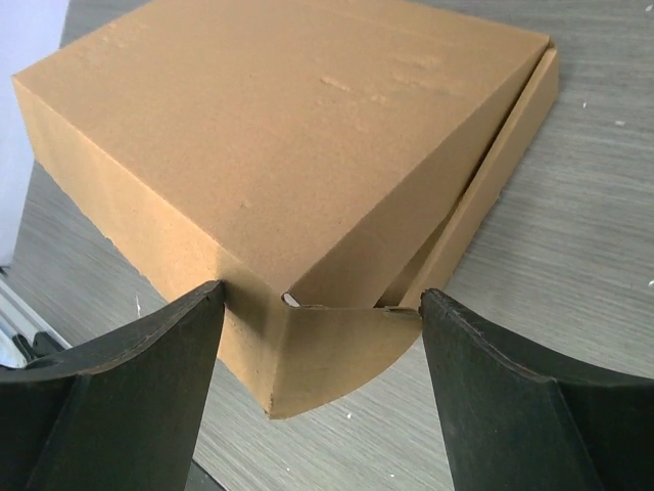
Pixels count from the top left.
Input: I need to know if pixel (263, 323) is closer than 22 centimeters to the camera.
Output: yes
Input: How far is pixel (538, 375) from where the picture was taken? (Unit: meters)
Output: The camera is 0.068 meters from pixel (538, 375).
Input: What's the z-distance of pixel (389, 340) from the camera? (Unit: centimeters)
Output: That's 16.8 centimeters.
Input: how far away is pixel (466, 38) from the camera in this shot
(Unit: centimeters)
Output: About 20.9 centimeters from the camera.
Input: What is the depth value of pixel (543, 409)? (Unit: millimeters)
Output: Estimated at 65 millimeters.
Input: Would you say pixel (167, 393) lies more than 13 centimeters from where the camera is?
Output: no
